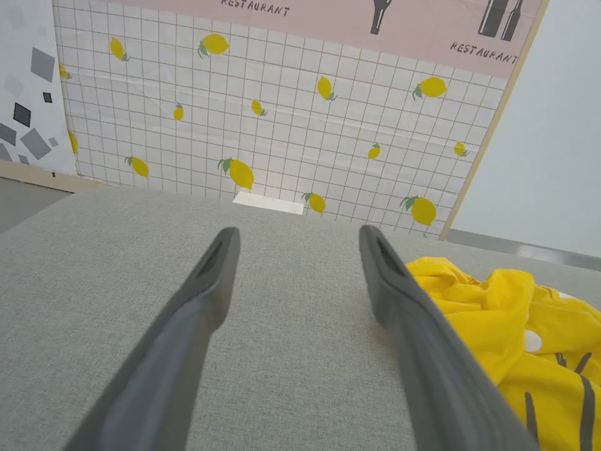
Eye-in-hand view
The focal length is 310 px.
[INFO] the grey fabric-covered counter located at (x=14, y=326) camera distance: 22.2cm
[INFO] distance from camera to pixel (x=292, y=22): 73.4cm
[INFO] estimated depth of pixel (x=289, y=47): 76.1cm
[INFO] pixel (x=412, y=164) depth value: 89.0cm
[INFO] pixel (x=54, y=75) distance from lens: 82.1cm
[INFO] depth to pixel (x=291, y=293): 30.0cm
